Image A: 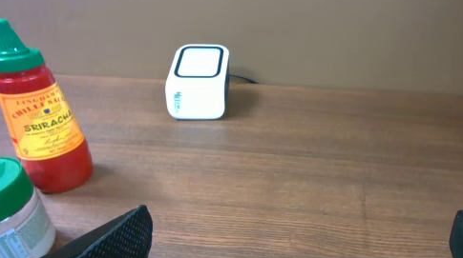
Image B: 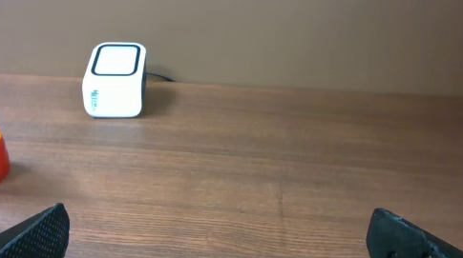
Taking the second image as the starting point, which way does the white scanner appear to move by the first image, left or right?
Right.
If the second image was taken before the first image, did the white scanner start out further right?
No.
